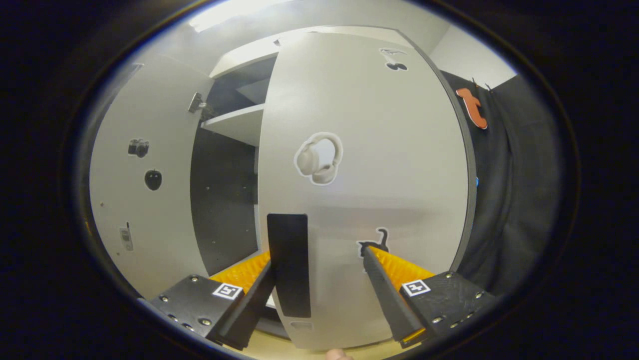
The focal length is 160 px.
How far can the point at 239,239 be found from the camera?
1.365ft

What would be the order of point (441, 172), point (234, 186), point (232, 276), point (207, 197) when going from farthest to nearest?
point (234, 186), point (207, 197), point (441, 172), point (232, 276)

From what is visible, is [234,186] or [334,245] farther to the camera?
[234,186]

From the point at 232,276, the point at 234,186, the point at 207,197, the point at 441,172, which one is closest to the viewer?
the point at 232,276

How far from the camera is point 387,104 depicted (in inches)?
5.83

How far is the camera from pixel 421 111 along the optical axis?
143 mm

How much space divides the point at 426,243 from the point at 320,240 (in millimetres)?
118

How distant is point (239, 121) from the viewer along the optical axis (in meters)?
0.29

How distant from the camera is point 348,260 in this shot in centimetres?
14.6

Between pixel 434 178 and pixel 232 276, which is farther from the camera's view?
pixel 434 178

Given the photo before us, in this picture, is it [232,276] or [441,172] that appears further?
[441,172]

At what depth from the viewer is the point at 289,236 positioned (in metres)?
0.12

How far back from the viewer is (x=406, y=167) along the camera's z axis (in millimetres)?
143

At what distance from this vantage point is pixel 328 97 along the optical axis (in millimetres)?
157

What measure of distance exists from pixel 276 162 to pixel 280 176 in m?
0.02

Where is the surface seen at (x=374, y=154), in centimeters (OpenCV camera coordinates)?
(5.4, -3.2, 14.8)

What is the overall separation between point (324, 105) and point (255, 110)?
16.0 cm

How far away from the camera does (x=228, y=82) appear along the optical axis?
0.27 metres

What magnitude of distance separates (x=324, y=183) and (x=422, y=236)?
0.409 feet

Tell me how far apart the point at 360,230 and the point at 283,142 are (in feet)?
0.42

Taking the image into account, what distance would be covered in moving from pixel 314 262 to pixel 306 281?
36mm

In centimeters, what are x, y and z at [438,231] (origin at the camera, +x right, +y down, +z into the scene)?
(13.3, 6.1, 13.5)

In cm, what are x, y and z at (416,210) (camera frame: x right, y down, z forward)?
(9.8, 3.1, 14.0)
